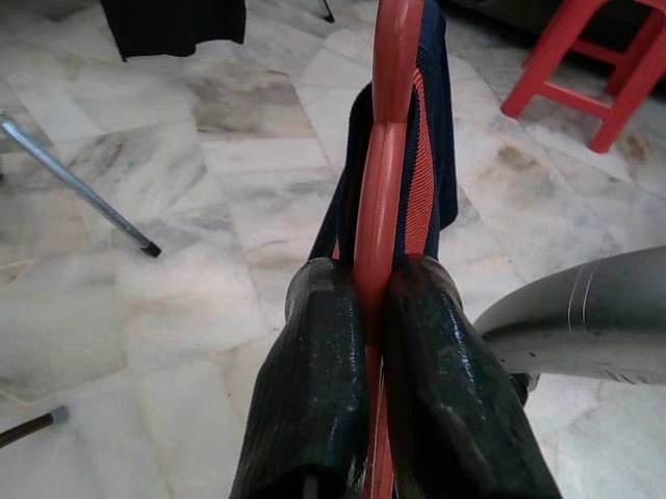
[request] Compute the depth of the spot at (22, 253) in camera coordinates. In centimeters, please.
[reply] 89.8 centimeters
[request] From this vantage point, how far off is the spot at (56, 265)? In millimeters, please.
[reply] 890 millimeters
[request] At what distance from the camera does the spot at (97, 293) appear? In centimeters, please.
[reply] 86.7 centimeters
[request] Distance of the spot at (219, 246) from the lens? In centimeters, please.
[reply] 95.1 centimeters
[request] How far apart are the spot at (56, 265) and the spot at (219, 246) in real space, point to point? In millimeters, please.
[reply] 339 millimeters
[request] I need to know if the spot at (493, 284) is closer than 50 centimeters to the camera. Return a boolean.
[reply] False
